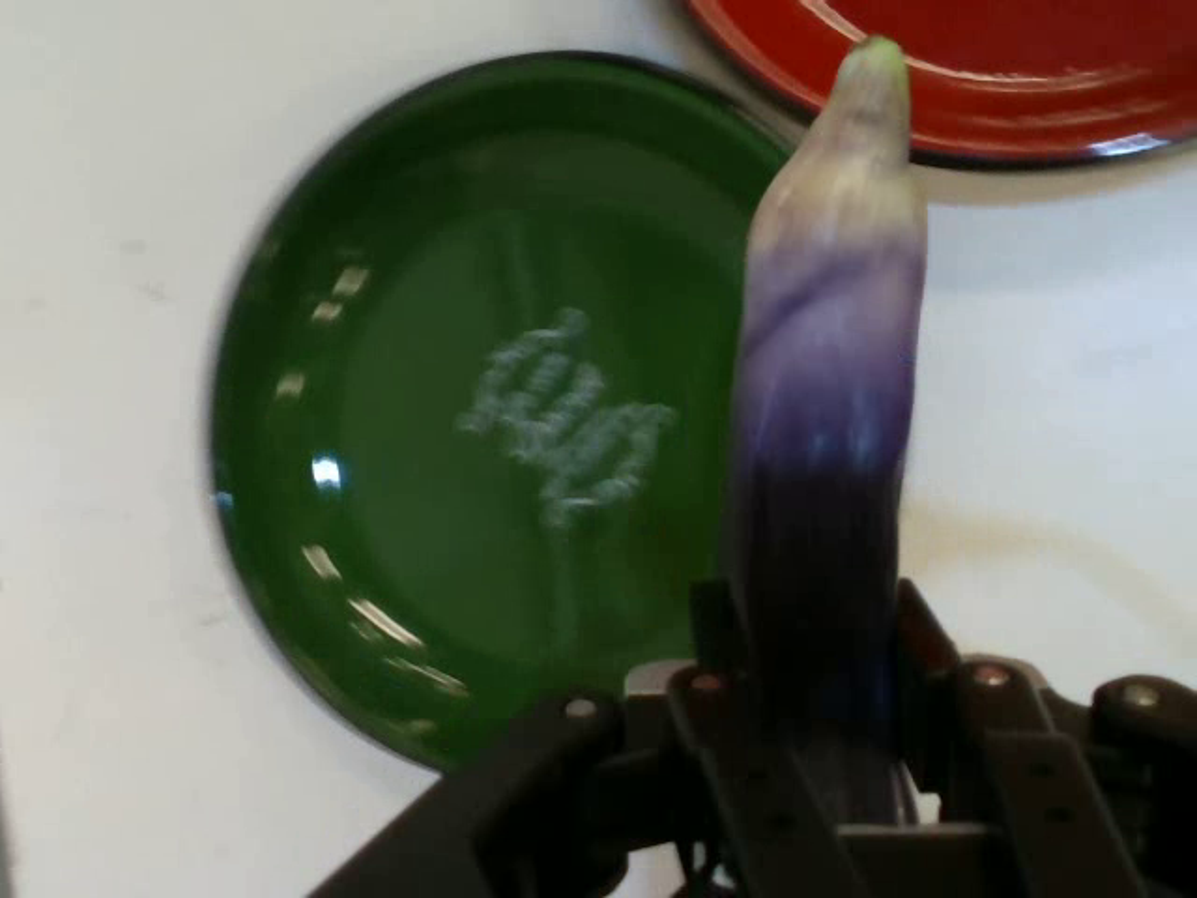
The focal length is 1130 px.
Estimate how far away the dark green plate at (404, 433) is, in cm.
35.0
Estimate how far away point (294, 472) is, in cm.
38.7
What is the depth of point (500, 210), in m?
0.373
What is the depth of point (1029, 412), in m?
0.336
